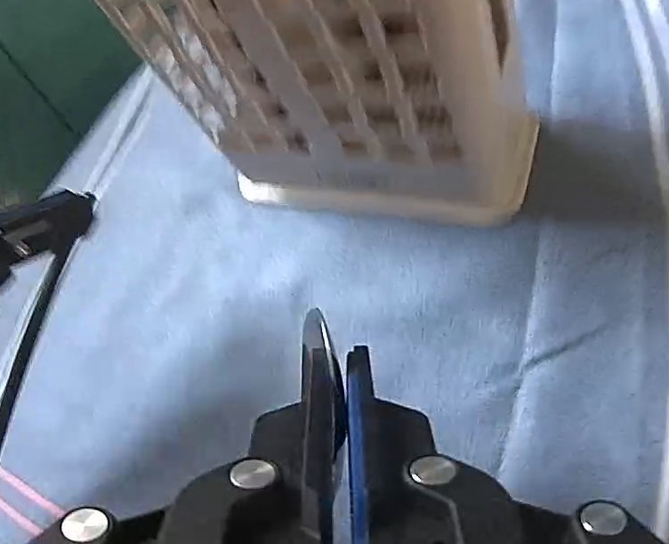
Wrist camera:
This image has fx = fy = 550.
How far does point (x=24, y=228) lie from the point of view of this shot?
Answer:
Close to 16.9 cm.
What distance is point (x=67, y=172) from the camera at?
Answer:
33.4 cm or so.
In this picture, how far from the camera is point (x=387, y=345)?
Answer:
I'd say 19.2 cm.
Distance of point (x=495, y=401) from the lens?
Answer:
Estimated at 16.8 cm.
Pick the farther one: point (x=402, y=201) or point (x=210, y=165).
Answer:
Point (x=210, y=165) is further away.
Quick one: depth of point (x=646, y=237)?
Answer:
The camera is 17.4 cm from point (x=646, y=237).
